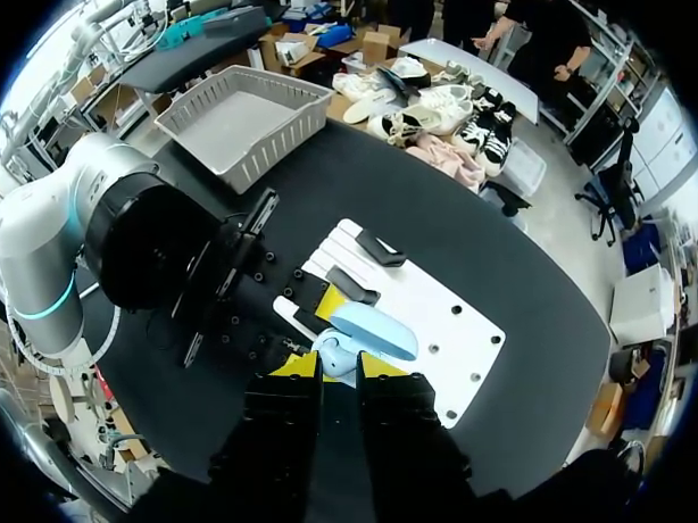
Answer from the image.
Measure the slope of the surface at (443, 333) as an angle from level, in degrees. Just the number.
0
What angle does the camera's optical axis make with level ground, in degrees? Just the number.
72
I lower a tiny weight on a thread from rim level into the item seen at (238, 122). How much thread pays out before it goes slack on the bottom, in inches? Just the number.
3.1
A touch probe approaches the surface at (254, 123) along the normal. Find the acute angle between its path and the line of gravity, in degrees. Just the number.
1
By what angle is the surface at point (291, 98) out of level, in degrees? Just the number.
82
